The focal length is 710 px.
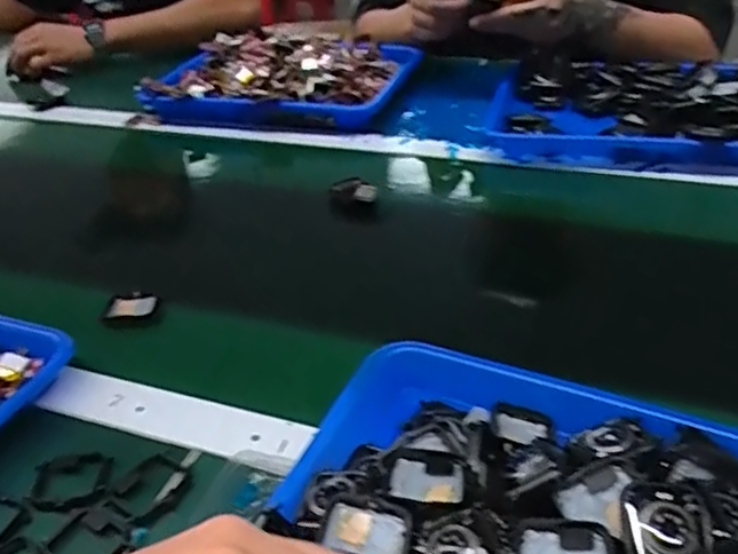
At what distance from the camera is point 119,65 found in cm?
121.8

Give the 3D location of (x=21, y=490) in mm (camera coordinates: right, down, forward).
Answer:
(-217, 133, 442)

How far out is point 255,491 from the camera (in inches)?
16.81

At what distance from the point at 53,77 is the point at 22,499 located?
0.950 meters

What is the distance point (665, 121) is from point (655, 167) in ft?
0.280

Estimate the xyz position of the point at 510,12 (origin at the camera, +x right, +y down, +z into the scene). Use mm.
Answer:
(167, -311, 830)

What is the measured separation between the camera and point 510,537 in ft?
1.040

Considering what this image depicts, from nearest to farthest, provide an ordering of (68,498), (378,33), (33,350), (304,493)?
(304,493) → (68,498) → (33,350) → (378,33)

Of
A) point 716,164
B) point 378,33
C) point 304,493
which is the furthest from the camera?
point 378,33

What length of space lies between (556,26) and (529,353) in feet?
1.287

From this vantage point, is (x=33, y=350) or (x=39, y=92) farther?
(x=39, y=92)

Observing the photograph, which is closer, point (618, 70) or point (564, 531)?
point (564, 531)

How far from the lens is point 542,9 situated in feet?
2.715

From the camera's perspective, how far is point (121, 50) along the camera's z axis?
1201 millimetres

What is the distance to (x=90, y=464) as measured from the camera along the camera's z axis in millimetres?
449

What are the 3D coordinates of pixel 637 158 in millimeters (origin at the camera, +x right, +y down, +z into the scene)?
(270, -119, 707)

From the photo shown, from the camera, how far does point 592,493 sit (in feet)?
1.113

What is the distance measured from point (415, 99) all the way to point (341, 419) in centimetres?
65.6

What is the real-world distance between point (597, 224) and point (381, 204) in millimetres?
245

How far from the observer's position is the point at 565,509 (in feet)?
1.104

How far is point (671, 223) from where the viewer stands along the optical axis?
693 millimetres

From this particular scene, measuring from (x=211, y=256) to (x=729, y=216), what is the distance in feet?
3.977

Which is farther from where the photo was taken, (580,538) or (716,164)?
(716,164)
